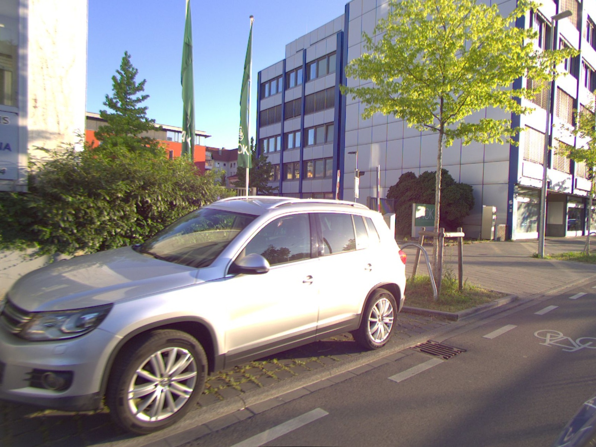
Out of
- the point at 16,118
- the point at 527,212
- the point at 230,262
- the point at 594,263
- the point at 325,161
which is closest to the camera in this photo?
the point at 230,262

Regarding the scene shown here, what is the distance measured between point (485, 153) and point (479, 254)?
11.3 m

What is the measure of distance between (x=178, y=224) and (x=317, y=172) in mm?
34392

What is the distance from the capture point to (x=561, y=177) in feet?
81.0

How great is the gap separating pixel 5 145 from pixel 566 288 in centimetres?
1096

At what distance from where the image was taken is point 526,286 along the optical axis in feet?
26.6

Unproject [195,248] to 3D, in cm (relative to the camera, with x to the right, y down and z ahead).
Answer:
(-88, 21, 317)

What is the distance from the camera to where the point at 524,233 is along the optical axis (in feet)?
72.1

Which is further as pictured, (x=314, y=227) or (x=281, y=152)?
(x=281, y=152)

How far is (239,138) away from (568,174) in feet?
79.4

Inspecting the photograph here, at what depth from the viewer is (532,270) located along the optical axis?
33.1 ft

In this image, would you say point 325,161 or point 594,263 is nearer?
point 594,263

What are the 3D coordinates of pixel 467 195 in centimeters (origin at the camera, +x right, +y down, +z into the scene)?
(936, -152, 2040)

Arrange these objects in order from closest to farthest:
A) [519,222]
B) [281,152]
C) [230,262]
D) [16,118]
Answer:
[230,262]
[16,118]
[519,222]
[281,152]

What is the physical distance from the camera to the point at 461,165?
22677mm

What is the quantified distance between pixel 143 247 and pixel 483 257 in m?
11.3

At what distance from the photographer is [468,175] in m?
22.3

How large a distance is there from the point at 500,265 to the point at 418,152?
15631 mm

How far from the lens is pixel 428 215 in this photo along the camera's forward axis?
19.0 m

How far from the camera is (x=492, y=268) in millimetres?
9919

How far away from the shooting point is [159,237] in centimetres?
398

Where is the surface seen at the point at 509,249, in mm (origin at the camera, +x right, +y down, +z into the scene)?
(8677, 1000, 15157)

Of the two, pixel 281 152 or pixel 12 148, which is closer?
pixel 12 148
